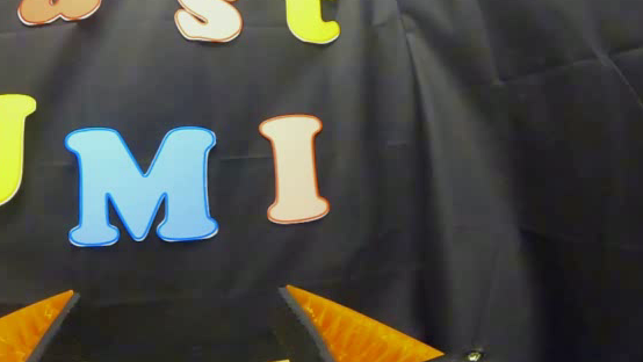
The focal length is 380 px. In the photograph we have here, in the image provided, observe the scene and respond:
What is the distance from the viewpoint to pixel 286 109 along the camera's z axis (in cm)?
90.3

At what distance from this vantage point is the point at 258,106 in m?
0.87

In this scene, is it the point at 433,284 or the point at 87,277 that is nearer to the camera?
the point at 87,277

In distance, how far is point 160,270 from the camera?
765 mm

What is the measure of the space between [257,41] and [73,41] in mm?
469

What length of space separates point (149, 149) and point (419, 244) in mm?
754

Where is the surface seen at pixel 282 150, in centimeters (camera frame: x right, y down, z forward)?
(-9.3, -8.3, 89.1)

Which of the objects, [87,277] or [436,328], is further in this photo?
[436,328]

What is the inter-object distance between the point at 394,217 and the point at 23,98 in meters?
0.99

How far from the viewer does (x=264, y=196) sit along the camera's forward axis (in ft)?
2.84

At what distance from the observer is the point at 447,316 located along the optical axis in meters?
0.88

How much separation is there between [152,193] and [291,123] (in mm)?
382

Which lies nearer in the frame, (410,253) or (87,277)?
(87,277)

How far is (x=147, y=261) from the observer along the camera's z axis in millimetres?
754

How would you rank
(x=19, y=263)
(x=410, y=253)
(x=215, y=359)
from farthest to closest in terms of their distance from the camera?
(x=410, y=253) > (x=215, y=359) > (x=19, y=263)

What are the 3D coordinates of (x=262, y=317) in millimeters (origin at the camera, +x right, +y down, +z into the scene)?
(-116, 376, 855)

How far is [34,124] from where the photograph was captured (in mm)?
649

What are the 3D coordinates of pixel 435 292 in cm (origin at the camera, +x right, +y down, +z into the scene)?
(32.4, 32.8, 92.3)

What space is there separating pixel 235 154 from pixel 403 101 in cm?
50.4

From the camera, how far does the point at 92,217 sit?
702mm

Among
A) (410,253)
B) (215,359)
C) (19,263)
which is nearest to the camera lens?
(19,263)

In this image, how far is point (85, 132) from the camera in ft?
2.30

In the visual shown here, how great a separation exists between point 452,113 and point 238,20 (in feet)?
2.06
